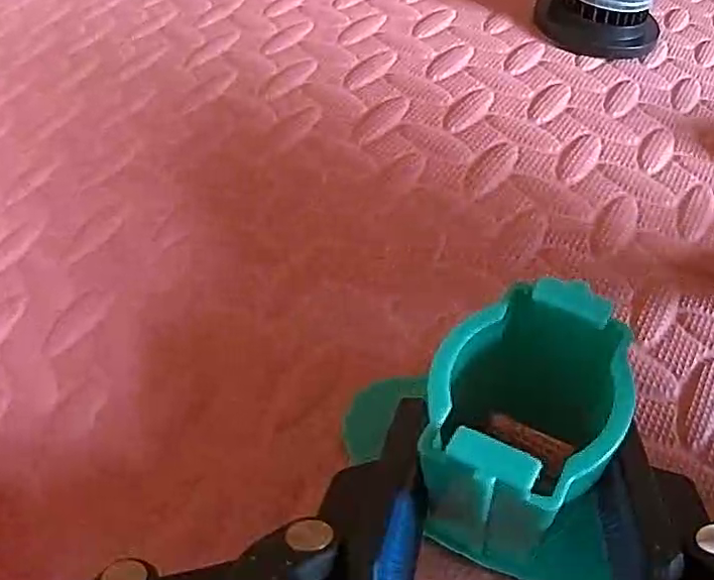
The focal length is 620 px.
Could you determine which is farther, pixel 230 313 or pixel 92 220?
pixel 92 220

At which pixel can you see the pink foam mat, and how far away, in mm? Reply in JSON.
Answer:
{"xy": [212, 177], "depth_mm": 194}

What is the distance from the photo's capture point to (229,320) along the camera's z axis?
0.161 meters

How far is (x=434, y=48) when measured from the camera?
0.775 ft

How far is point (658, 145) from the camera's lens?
0.650 feet

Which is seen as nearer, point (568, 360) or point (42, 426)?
point (568, 360)

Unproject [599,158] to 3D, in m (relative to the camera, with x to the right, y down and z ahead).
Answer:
(0.081, -0.045, 0.195)

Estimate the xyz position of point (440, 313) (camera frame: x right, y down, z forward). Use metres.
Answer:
(0.022, 0.006, 0.160)

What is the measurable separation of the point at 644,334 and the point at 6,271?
191 millimetres

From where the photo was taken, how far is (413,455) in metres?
0.097

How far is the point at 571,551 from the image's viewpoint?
0.363 ft

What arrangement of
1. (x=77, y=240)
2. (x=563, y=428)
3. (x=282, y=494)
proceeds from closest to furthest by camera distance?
(x=563, y=428)
(x=282, y=494)
(x=77, y=240)

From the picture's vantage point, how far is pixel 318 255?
0.174m

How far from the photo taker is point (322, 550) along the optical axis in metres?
0.077

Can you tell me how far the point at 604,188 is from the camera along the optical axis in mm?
186

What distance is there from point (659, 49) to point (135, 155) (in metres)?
0.223

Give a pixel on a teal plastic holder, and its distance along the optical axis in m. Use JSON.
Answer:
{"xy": [527, 426], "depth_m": 0.115}

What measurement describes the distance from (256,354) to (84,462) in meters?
0.053
